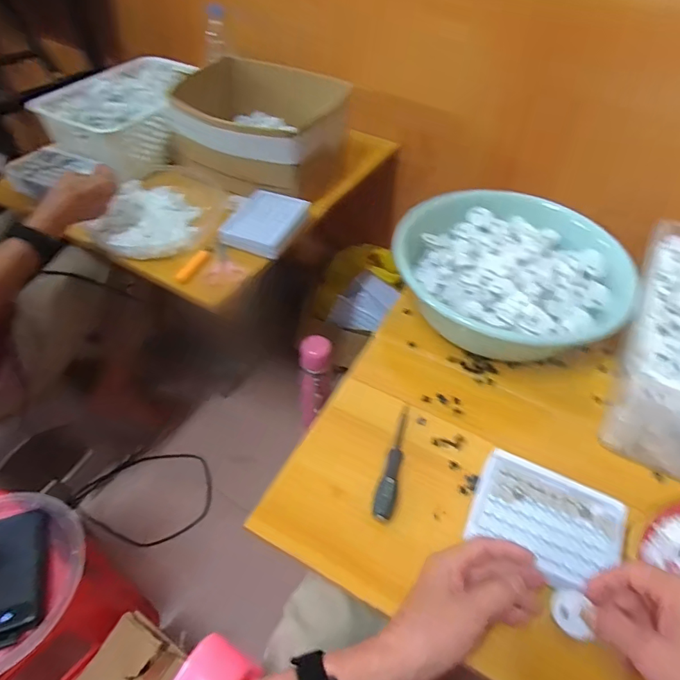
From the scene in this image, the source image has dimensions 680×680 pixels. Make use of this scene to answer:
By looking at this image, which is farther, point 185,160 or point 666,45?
point 185,160

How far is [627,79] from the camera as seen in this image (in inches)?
25.89

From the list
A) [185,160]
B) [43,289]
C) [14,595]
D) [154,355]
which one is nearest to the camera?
[14,595]

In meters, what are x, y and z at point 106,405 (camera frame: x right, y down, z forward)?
(-0.494, 0.139, 1.000)

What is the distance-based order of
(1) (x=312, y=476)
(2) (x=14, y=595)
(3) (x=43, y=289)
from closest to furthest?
(1) (x=312, y=476) < (2) (x=14, y=595) < (3) (x=43, y=289)

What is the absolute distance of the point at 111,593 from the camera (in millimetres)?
747

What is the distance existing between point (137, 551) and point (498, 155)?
97.1cm

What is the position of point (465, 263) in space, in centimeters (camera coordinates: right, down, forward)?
(16.9, -10.2, 63.7)

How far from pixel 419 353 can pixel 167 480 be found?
62.2cm

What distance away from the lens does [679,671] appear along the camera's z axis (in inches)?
11.14

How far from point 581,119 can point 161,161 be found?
0.70m

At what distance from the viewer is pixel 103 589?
74.2cm

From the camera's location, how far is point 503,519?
45.6 cm

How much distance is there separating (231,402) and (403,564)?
69.3cm

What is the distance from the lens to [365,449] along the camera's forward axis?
0.51m

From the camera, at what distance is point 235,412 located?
1.06 m

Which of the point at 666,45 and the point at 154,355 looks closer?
the point at 666,45

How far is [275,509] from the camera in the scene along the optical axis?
462mm

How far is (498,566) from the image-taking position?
15.31 inches

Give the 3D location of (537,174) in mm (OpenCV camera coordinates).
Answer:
(347, -292, 834)

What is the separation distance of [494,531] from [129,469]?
0.76 metres

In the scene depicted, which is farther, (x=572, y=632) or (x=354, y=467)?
(x=354, y=467)

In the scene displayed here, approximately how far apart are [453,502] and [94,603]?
1.888 ft
